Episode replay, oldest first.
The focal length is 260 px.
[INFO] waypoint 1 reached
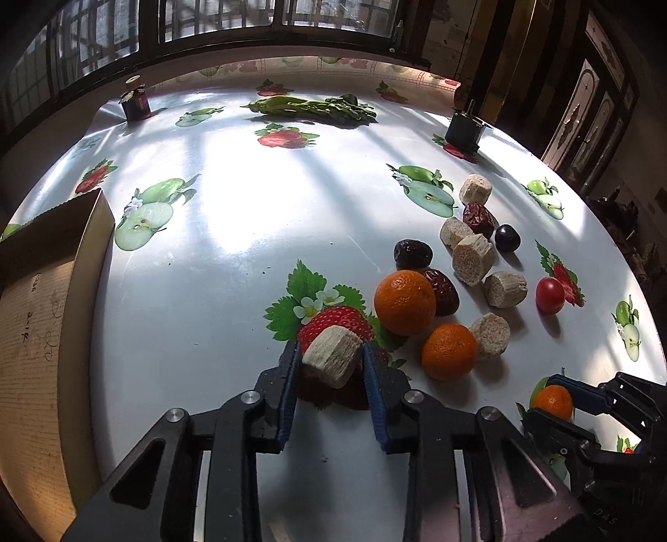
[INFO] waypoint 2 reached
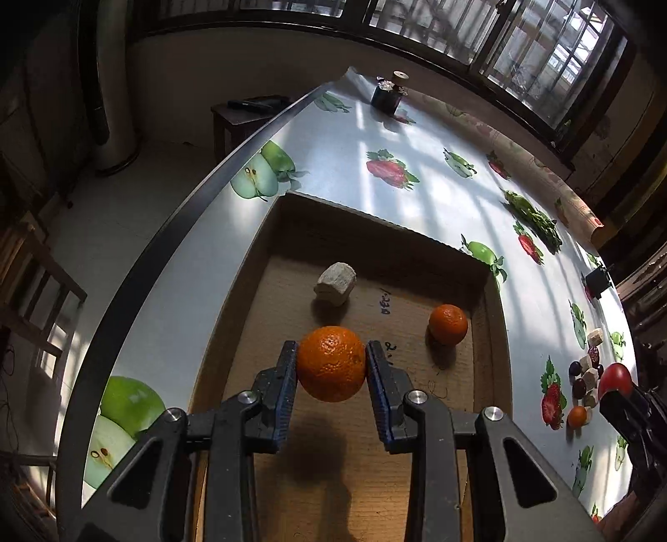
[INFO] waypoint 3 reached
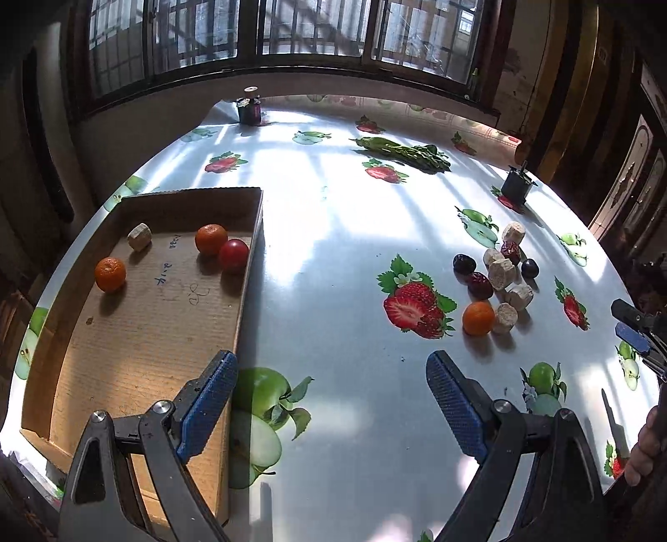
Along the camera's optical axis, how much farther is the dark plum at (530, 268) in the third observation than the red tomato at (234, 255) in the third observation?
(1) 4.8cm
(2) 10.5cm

(1) 4.8cm

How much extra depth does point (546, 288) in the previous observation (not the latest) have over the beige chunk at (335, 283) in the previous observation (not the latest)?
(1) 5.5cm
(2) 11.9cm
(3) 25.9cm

(2) 11.9cm

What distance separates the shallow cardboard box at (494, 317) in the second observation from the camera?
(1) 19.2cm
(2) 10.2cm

(1) 19.2cm

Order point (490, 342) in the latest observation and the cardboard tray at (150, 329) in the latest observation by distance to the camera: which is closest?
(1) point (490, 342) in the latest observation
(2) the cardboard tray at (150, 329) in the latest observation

(2) the cardboard tray at (150, 329) in the latest observation

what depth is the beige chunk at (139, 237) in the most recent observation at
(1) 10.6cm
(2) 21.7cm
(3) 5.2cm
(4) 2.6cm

(2) 21.7cm

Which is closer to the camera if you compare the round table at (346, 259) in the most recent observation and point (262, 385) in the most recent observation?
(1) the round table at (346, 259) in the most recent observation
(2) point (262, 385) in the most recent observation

(2) point (262, 385) in the most recent observation

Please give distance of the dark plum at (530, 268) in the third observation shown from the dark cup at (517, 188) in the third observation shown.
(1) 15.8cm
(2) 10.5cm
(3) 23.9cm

(3) 23.9cm

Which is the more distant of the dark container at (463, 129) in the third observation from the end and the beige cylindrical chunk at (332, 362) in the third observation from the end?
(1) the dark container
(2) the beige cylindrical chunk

(1) the dark container

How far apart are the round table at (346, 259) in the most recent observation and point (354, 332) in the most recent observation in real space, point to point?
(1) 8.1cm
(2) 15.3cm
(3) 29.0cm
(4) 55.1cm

(1) 8.1cm

